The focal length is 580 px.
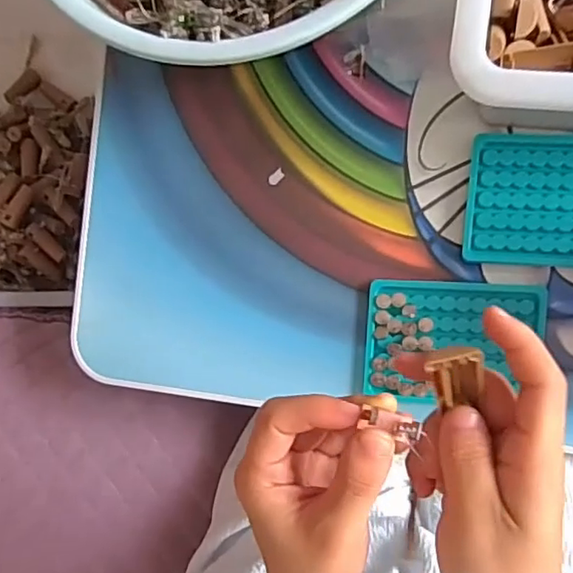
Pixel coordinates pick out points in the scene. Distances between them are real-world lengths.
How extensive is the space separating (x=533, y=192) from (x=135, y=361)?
0.345m

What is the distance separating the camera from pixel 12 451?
1.832ft

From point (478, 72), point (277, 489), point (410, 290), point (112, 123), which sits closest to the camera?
point (277, 489)

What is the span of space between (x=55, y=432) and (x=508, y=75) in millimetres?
491

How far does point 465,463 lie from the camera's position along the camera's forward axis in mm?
225

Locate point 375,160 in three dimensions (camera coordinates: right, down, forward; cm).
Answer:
(7.0, -9.7, 48.1)

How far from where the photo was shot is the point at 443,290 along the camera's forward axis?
0.458 meters

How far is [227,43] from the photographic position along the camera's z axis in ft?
1.314

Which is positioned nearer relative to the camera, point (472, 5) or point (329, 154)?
point (472, 5)

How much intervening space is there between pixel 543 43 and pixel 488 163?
9.8cm

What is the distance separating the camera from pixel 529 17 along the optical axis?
367 mm

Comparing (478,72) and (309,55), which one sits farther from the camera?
(309,55)

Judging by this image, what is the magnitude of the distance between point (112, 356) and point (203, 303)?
3.67 inches

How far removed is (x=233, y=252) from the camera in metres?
0.493

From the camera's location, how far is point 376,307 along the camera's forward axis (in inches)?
18.10

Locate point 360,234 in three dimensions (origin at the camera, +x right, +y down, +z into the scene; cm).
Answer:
(5.9, -3.9, 48.0)

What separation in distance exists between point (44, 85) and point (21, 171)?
0.436ft

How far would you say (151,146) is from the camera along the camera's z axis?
1.661 feet

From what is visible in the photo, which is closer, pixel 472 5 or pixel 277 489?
pixel 277 489

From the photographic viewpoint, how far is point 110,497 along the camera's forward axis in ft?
1.768

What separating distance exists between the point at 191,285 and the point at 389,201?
17.6cm

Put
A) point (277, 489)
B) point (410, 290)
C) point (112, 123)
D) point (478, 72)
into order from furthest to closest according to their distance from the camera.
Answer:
1. point (112, 123)
2. point (410, 290)
3. point (478, 72)
4. point (277, 489)

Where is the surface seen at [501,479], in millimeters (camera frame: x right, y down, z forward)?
(84, 77, 221)
